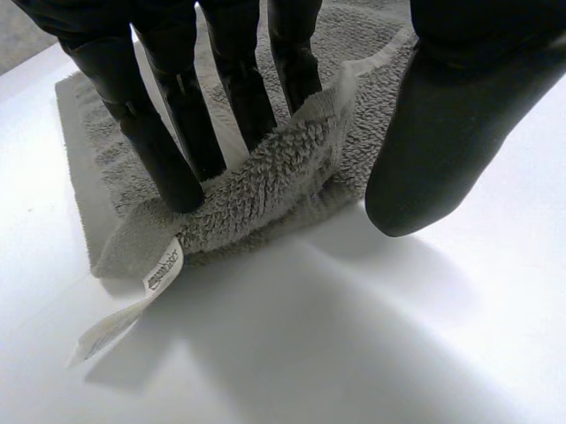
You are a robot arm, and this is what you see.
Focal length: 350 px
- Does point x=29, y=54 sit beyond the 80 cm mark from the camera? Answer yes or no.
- No.
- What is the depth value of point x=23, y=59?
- 53 cm.
